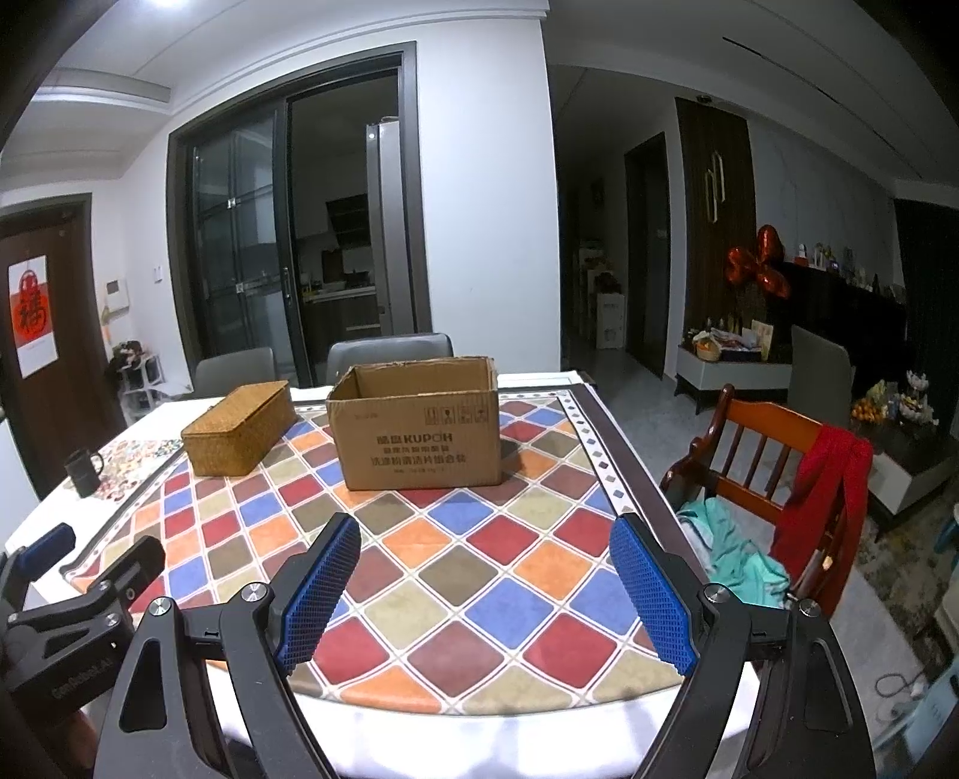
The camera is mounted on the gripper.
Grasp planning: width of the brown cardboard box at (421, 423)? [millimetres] It's about 226 mm across.
